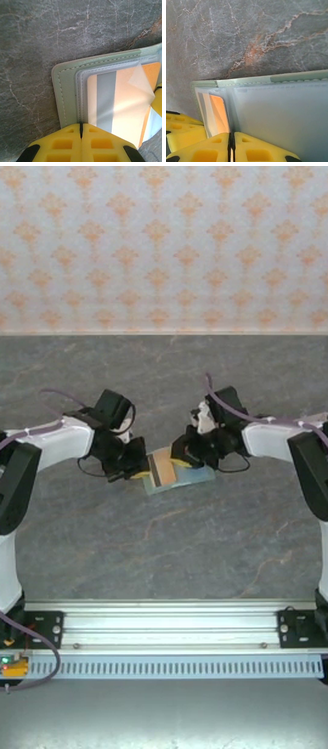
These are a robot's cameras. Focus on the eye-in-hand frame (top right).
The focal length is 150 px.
The sideways correction needed to align the end effector with the pale grey-blue pocket at (292, 115) is 3 centimetres right.
In the end effector frame, the vertical misalignment between the approach axis and the pale grey-blue pocket at (292, 115) is 3 centimetres up.
